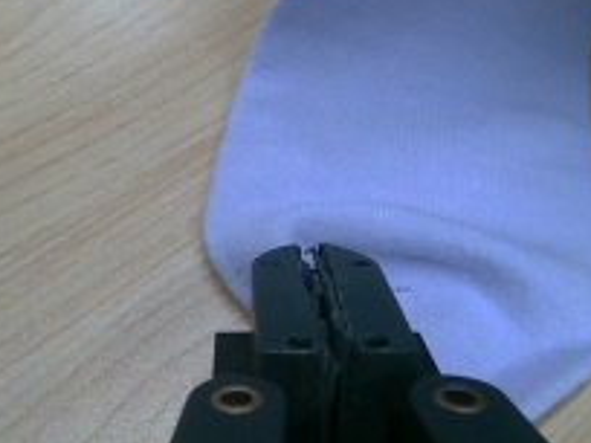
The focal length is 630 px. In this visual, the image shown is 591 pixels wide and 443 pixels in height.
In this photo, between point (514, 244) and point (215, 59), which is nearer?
point (514, 244)

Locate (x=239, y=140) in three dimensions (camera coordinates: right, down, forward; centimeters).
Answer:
(-1.1, -1.6, 12.5)

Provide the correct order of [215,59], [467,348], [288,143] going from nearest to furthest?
[467,348] < [288,143] < [215,59]

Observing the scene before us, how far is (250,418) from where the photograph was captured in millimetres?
65

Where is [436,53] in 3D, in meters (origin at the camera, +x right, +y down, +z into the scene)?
(0.031, -0.037, 0.147)

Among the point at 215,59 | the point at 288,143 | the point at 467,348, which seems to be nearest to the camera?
the point at 467,348

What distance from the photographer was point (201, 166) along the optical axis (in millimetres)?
128

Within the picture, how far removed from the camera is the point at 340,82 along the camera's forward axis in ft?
0.45

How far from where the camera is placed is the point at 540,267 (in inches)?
4.35

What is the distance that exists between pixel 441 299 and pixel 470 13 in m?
0.08

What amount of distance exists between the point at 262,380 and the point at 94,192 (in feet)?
0.22

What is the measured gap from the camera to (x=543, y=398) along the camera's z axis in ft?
0.33

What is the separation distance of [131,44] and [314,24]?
1.65 inches

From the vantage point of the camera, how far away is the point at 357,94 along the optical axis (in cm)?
13.5

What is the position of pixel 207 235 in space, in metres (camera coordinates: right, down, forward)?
(-0.017, 0.003, 0.117)

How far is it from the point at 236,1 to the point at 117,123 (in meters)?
0.05

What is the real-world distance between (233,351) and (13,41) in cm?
9.7

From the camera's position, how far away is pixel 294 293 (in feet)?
0.29

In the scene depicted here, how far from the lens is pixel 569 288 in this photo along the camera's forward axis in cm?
11.1

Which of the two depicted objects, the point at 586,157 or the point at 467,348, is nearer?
the point at 467,348

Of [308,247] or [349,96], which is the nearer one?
[308,247]

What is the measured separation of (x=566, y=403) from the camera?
106mm

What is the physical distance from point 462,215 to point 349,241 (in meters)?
0.02
